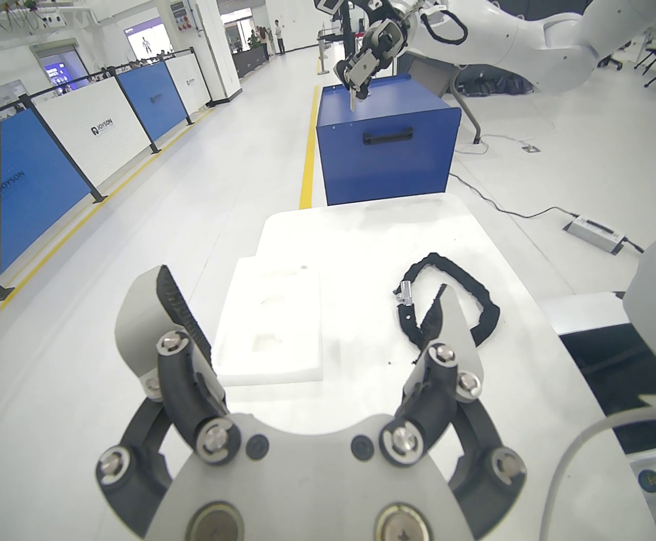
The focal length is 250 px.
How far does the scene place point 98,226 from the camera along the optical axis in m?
2.353

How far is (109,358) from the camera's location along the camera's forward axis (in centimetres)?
128.1

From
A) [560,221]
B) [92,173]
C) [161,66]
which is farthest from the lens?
[161,66]

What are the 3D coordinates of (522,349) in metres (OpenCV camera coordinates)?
(0.348, 0.125, 0.392)

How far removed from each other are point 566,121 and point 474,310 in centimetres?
343.8

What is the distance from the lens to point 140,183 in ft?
9.608

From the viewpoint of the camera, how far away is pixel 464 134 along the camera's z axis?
7.963 ft

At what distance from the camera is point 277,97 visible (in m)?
4.644

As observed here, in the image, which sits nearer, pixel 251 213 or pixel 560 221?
pixel 560 221

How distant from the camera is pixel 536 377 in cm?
35.8

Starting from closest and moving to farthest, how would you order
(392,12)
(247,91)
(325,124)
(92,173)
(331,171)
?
(392,12) < (325,124) < (331,171) < (92,173) < (247,91)

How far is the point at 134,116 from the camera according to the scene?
3.282m

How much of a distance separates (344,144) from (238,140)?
10.529ft

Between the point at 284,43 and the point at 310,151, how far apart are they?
5.643 m

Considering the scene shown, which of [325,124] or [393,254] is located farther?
[325,124]

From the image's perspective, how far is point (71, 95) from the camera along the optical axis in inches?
93.96

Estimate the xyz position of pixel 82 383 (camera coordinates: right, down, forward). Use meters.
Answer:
(-1.213, 0.571, 1.202)

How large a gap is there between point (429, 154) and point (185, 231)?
1883 mm

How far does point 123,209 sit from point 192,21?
4.565 metres

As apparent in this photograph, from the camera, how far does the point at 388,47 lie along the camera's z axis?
1.000ft

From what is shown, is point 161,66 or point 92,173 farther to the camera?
point 161,66

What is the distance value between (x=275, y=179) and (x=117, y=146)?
2.401 metres

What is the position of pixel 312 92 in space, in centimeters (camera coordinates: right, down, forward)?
(-3.0, -337.1, 441.7)
